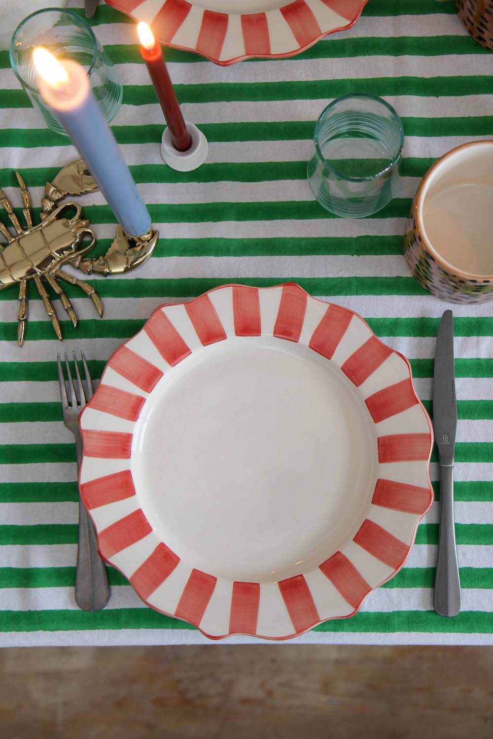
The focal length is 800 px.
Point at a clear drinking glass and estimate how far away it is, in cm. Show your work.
Location: (64, 47)
Opposite edges: (21, 22), (121, 103)
Span in the image = √((121 − 21)² + (103 − 22)²) = 129 px
Real span ≈ 10.0 cm
Distance from the camera = focal length × real span / span in the image = 800 × 10.0 / 129 = 62.0 cm
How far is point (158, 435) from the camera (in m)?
0.604
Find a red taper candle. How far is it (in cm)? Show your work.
Location: (163, 87)
Opposite edges: (141, 22), (186, 151)
Span in the image = √((186 − 141)² + (151 − 22)²) = 137 px
Real span ≈ 9.0 cm
Distance from the camera = focal length × real span / span in the image = 800 × 9.0 / 137 = 52.6 cm
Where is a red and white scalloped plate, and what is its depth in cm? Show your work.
Location: (256, 461)
Opposite edges: (168, 307), (342, 615)
Span in the image = √((342 − 168)² + (615 − 307)²) = 354 px
Real span ≈ 26.4 cm
Distance from the camera = focal length × real span / span in the image = 800 × 26.4 / 354 = 59.7 cm
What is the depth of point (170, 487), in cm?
60.1
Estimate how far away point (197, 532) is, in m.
0.599
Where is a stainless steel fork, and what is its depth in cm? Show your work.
Location: (87, 536)
Opposite edges: (74, 352), (94, 609)
Span in the image = √((94 − 74)² + (609 − 352)²) = 258 px
Real span ≈ 20.1 cm
Distance from the camera = focal length × real span / span in the image = 800 × 20.1 / 258 = 62.3 cm
